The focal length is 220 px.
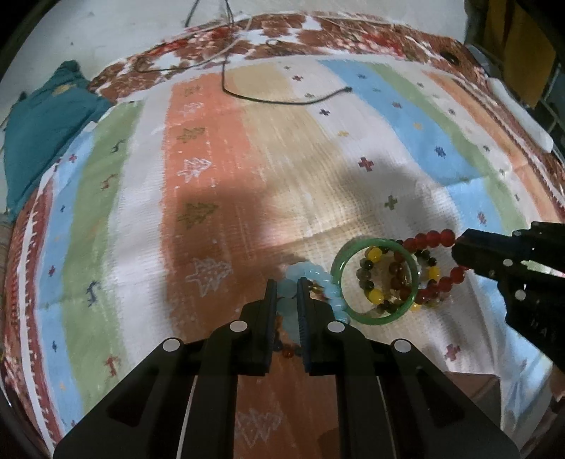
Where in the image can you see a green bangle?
(374,280)

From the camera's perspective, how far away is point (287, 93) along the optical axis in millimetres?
295

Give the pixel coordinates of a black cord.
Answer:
(268, 102)

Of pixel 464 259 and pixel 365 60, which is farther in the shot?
pixel 365 60

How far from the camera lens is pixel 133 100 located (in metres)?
0.319

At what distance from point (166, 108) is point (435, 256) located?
0.443 m

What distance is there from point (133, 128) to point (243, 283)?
33.2 centimetres

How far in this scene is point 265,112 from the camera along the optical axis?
0.890ft

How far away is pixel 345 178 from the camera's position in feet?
0.722

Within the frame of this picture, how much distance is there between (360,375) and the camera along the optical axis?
50 millimetres

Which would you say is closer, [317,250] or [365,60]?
[317,250]

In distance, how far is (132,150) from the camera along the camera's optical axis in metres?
0.248

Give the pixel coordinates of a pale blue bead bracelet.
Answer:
(319, 275)

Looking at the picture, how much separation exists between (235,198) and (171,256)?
8.4 centimetres

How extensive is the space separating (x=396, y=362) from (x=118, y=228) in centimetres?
26.7

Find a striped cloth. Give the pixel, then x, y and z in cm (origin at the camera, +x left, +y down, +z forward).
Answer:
(219, 184), at (7.0, -5.2, 21.8)

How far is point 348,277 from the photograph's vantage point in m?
0.180

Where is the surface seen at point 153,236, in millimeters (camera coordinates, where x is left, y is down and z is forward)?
(133, 3, 189)

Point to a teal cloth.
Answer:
(42, 134)

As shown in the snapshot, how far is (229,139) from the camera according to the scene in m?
0.248

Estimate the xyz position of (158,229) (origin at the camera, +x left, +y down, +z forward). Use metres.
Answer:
(0.130, -0.003, 0.193)

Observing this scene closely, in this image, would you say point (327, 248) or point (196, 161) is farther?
point (196, 161)
